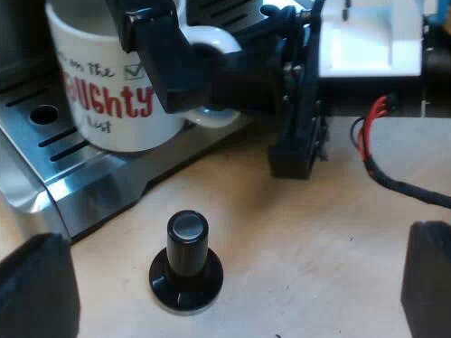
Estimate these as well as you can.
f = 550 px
Does the width of the tamper exceed 9.1 centimetres? Yes or no?

No.

Please report the distance between the lens and the white mug. (in cm) Round it.

Around 32 centimetres.

Is the table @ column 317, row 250 nearer to the camera than the handle, or the other way round?

The handle.

